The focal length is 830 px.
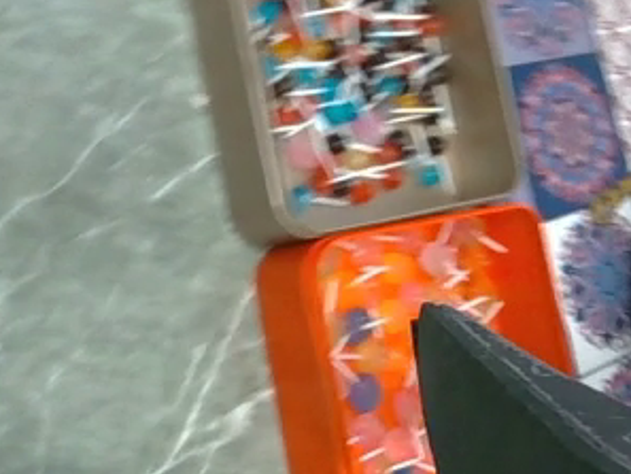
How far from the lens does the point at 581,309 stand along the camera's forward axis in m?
0.64

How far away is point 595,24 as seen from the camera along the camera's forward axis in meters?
0.69

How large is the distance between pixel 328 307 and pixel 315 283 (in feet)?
0.19

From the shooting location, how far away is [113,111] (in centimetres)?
44.1

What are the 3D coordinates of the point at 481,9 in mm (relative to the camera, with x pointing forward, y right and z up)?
(540, 105, 145)

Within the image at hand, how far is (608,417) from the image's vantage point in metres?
0.10

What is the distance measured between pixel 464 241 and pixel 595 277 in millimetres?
151

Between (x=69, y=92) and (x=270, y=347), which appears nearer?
(x=69, y=92)

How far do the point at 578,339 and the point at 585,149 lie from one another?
0.479ft

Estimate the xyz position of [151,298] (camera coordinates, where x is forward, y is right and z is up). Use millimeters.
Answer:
(442, -88, -33)

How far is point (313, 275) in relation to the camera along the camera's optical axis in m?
0.44

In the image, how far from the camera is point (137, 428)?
1.410 ft

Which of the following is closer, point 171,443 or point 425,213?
point 171,443

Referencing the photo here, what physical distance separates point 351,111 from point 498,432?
42.7 cm

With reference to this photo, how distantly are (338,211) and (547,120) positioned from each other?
0.22 m

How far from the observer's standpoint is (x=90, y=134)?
0.43 meters

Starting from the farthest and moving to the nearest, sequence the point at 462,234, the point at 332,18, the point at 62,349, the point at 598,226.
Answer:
1. the point at 598,226
2. the point at 462,234
3. the point at 332,18
4. the point at 62,349

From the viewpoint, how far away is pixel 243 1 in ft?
1.41

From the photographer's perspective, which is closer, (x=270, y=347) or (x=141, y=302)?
(x=141, y=302)

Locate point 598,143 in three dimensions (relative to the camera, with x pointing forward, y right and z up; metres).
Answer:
(0.673, 0.219, 0.073)

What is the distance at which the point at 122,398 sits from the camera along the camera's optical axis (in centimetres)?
42.7

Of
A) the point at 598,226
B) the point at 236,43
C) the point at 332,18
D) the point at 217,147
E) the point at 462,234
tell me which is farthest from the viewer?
the point at 598,226

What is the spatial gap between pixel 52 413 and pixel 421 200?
0.27m
